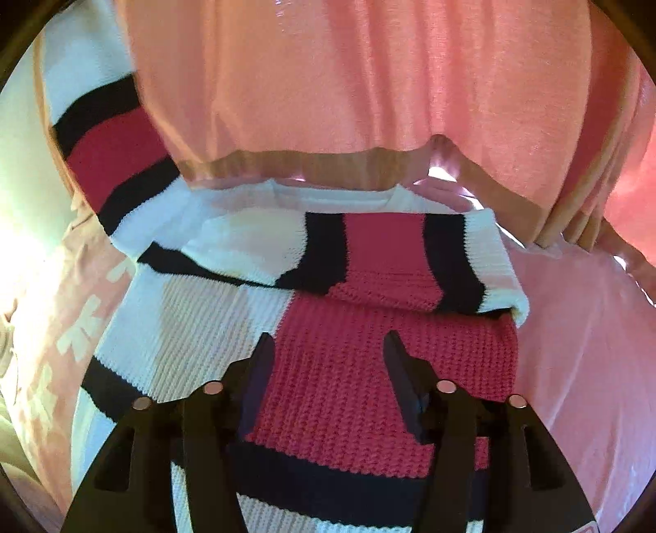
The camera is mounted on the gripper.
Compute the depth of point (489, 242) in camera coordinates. approximately 0.265 meters
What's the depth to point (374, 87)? approximately 0.232 meters
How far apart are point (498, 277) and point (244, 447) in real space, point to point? approximately 0.291 meters
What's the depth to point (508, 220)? approximately 0.280 meters
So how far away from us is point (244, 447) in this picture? approximately 0.151 meters
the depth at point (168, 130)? approximately 0.272 meters
